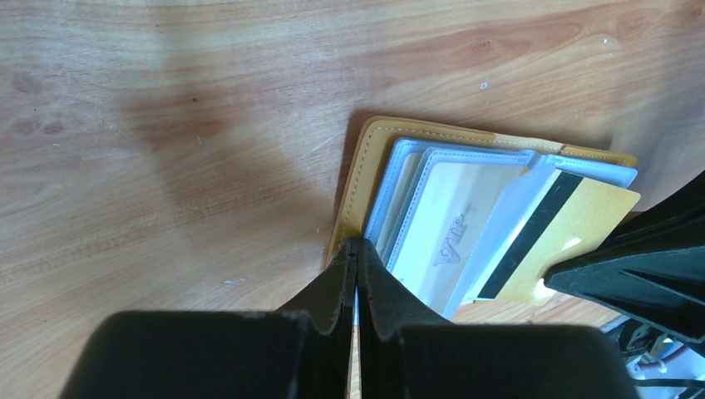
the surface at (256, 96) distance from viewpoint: 111 mm
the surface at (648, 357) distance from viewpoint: 392 mm
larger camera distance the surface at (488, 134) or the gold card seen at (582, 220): The gold card seen at (582, 220)
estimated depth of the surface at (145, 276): 123 mm
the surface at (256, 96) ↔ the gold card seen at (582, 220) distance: 164 mm
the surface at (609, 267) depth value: 186 mm
